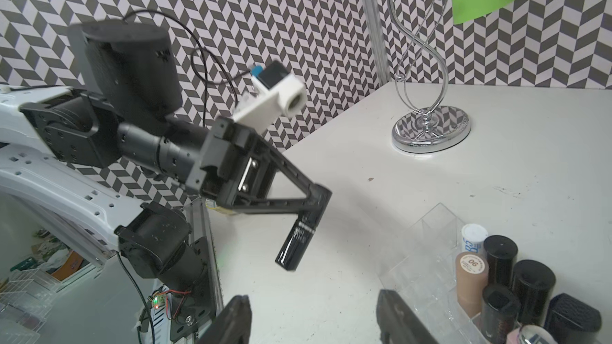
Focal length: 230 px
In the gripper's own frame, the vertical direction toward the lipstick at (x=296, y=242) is down.
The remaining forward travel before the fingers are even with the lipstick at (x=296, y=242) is 86 millimetres.
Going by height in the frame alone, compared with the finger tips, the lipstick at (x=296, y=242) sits higher.
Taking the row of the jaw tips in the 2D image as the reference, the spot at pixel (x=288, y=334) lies below it.
